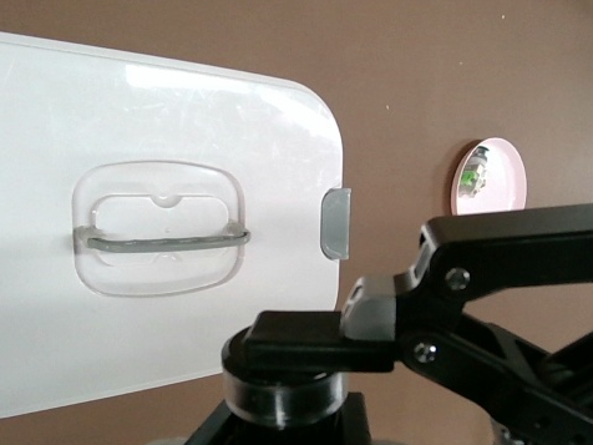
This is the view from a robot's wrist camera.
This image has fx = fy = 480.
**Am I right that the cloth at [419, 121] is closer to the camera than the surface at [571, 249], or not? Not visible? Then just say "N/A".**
N/A

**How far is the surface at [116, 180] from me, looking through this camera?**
33.8 cm.

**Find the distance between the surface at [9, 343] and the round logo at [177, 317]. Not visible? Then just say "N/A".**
N/A

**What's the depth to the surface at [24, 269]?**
31.2 cm.

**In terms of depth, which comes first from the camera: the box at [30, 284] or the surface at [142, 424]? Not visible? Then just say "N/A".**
The box at [30, 284].

